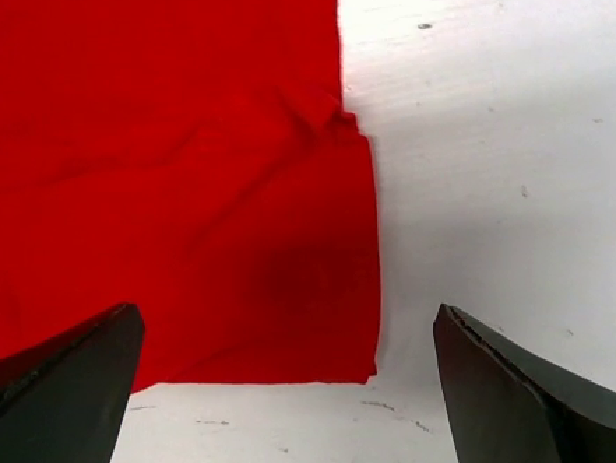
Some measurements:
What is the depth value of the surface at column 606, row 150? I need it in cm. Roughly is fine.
21
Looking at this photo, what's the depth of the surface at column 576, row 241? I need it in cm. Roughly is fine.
22
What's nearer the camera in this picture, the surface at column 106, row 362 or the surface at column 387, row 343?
surface at column 106, row 362
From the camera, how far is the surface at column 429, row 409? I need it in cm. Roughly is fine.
25
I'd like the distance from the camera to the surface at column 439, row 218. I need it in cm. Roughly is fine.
22
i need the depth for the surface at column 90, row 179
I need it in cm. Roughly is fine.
22
